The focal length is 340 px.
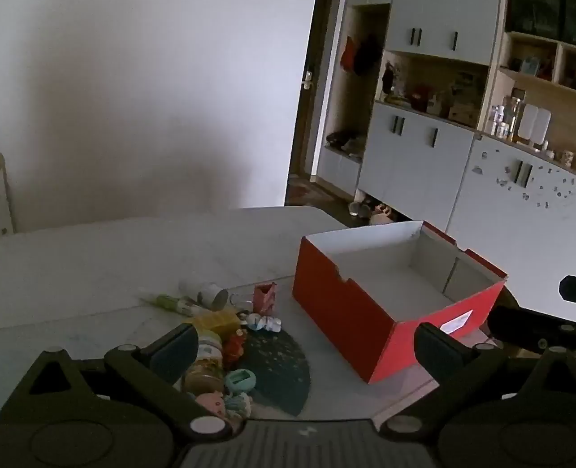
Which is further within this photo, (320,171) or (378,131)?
(320,171)

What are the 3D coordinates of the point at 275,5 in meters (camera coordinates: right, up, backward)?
(-0.065, 0.962, -1.176)

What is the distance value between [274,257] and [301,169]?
2.95m

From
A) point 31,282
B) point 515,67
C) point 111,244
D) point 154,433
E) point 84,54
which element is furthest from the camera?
point 515,67

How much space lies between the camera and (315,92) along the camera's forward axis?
3.13 m

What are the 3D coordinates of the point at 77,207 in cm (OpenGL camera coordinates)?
(-85.5, 11.4, -116.7)

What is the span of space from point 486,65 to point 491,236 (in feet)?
3.64

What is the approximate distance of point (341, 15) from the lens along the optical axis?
8.772 ft

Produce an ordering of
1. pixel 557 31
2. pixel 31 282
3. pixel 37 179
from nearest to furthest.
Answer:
pixel 31 282 < pixel 37 179 < pixel 557 31

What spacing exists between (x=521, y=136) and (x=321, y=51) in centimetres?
205.6

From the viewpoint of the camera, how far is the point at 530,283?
162.3 cm

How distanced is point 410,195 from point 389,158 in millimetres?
354

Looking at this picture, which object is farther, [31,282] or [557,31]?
[557,31]

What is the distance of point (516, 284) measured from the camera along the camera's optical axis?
1.71m

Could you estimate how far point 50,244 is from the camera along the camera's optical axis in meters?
0.56

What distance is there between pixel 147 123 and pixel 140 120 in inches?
1.26

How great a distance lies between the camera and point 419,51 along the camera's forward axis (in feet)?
6.82

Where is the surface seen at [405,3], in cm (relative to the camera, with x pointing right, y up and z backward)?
(88.7, 181.9, -204.9)

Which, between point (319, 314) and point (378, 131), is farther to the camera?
point (378, 131)

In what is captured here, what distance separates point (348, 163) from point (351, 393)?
9.173ft

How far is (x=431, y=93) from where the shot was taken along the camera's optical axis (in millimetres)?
2398

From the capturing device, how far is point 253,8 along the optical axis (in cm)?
114.4

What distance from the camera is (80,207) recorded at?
1174 mm
